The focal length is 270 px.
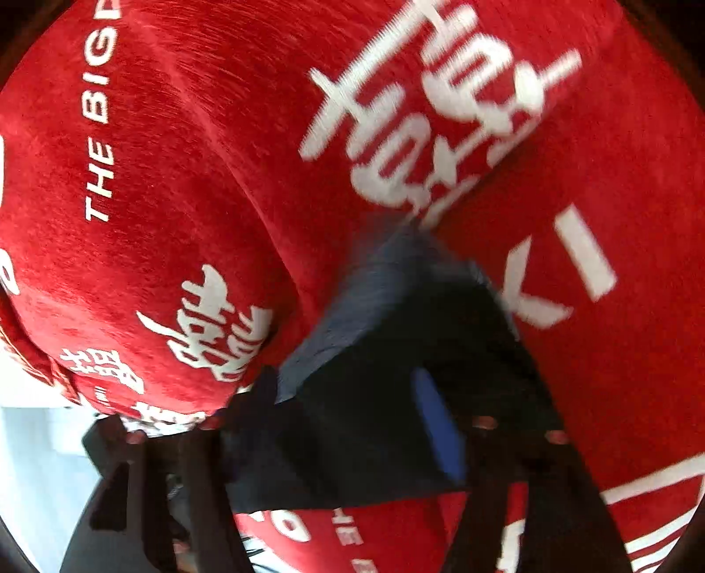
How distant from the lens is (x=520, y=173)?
0.407 feet

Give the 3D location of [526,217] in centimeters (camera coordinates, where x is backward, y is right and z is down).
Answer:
(-12.4, 10.1, -4.7)

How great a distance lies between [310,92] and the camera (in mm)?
98

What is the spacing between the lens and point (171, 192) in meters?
0.156

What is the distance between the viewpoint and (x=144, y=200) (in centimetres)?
15.6

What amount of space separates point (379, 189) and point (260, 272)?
11.9 cm

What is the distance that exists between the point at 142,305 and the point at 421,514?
1.125ft

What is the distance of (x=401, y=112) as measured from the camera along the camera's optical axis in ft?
0.356

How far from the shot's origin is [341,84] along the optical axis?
9.6 cm

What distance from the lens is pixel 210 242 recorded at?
189mm

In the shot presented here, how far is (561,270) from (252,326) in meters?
0.255

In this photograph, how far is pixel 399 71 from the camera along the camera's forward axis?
92 mm

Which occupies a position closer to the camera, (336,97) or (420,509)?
(336,97)

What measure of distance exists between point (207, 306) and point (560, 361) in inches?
10.98

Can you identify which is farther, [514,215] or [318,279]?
[318,279]

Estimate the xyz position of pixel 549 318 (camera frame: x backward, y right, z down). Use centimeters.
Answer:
(-11.4, 10.6, 0.9)

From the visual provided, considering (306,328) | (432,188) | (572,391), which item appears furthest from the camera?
(306,328)

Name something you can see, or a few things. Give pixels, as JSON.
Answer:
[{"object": "pale floor", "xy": [35, 463]}, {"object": "red bedspread", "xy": [595, 221]}, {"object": "pants", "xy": [375, 432]}]
